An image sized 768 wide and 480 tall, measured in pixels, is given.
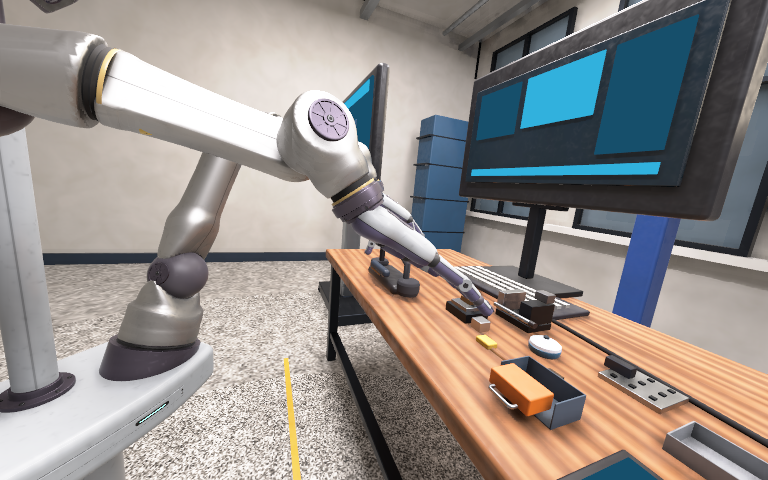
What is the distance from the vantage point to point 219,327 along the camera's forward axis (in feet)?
7.371

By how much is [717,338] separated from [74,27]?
671.2cm

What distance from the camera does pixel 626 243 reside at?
8.751 ft

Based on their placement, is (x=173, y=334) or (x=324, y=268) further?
(x=324, y=268)

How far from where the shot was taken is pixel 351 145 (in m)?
0.300

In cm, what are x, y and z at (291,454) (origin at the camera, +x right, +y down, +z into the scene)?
(-41.6, 96.5, 125.8)

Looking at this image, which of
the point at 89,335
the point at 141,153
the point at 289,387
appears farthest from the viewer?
the point at 141,153

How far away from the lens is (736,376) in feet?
2.588

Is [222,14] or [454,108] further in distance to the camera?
[454,108]

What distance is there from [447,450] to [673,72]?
5.707 feet

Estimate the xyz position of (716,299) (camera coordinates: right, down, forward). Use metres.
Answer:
(2.650, 0.474, 2.229)

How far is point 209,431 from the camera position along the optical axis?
1.337 metres

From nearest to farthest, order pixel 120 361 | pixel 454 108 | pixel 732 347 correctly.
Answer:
pixel 120 361, pixel 732 347, pixel 454 108

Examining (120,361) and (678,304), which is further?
(678,304)

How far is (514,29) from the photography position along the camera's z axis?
4.113 meters

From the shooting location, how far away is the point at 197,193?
2.030ft

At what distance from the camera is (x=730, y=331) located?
216.0cm

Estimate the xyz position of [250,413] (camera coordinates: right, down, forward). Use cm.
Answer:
(-69.7, 90.5, 145.9)

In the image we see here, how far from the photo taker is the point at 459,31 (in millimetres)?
4488

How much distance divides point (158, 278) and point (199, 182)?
0.720 feet

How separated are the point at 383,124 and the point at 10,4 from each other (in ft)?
13.294

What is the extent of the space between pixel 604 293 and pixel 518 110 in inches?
100.06

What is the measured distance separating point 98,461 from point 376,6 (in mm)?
5172
